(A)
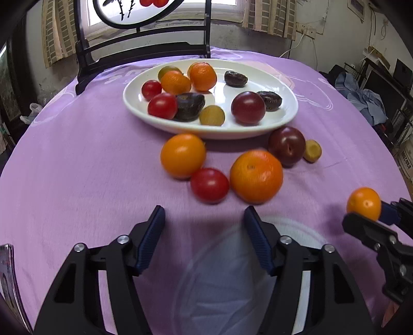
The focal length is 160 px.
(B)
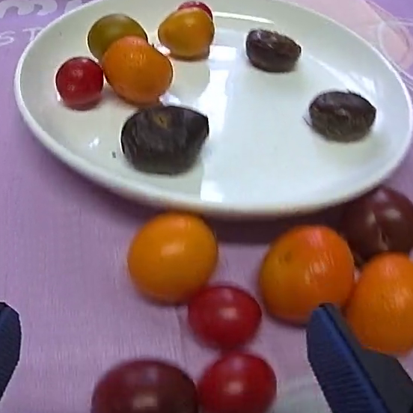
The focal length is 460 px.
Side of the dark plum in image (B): left.
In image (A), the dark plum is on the right.
